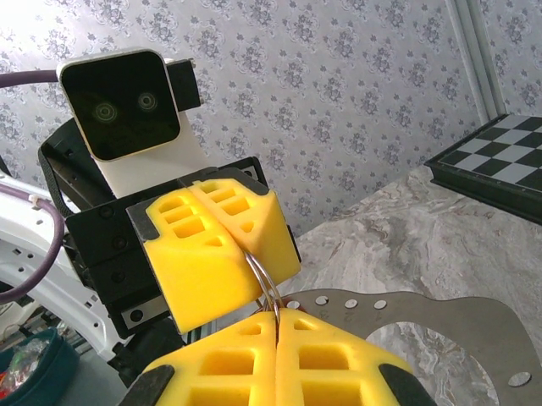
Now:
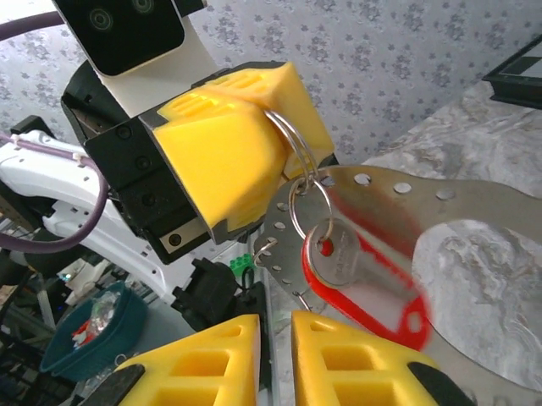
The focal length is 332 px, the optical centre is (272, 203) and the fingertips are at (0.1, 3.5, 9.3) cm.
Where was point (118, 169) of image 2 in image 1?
[93, 247]
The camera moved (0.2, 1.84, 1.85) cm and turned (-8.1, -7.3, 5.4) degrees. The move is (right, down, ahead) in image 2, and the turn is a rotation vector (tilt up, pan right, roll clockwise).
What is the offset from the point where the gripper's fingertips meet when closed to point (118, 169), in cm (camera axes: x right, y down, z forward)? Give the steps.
Match in image 1: (93, 247)
Lens distortion: small
With the camera's turn undone = (93, 247) rotated by (8.1, 7.3, -5.4) degrees = (148, 212)
Shift in y = 212 - 169 = 43 px
Pixels from centre = 212 - 203 = 9 px
Depth = (focal length * move down - pixels from centre * move ahead) / shift = (332 * 1.84 - 9 * 1.85) / 43 = (610.88 - 16.65) / 43 = 594.23 / 43 = 13.8 cm
Right of the camera = (x - centre x) * depth / focal length = (118 - 272) * 13.8 / 332 = -6.4 cm
Down from the camera = (y - centre y) * depth / focal length = (169 - 203) * 13.8 / 332 = -1.4 cm
From the fingertips = (right, down, depth) - fingertips = (-6.4, -1.4, 13.8) - (0.1, 3.5, 9.3) = (-6.5, -4.9, 4.5) cm
Between the fingers? no
